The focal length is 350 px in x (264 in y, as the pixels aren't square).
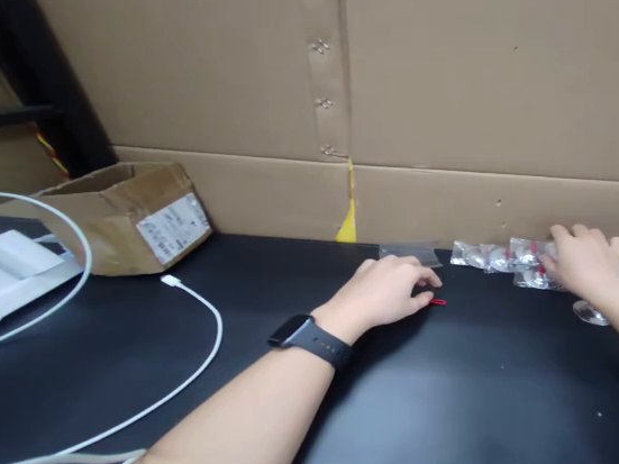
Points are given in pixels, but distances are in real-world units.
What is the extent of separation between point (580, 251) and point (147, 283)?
1.765 feet

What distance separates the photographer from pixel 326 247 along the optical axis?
62.6 cm

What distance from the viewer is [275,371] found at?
0.29 m

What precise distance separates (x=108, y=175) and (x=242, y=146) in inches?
6.67

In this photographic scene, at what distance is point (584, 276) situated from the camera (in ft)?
1.04

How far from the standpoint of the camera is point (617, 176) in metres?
0.37

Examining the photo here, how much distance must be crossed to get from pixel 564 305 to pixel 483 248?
15.9 cm

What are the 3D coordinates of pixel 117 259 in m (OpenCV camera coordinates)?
(-0.215, 0.043, 0.540)

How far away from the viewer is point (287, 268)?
0.66m

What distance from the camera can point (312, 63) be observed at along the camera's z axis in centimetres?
41.8

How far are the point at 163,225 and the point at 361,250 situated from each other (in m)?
0.27

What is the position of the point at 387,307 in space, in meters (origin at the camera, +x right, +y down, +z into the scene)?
(0.073, 0.097, 0.341)

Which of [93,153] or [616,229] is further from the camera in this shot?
[93,153]

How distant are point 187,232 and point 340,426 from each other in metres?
0.40

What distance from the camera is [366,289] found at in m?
0.35

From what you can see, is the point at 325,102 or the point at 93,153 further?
the point at 93,153

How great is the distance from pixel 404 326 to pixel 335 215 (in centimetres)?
25.0

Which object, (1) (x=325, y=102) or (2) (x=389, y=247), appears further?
(2) (x=389, y=247)

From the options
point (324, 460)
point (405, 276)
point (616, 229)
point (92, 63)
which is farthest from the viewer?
point (92, 63)

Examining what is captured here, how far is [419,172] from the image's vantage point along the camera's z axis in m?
0.48

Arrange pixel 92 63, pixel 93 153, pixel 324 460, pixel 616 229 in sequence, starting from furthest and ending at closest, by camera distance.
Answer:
pixel 93 153 > pixel 92 63 > pixel 616 229 > pixel 324 460

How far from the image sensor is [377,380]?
13.54 inches

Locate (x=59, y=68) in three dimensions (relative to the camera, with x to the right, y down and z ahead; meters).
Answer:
(-0.261, -0.242, 0.522)
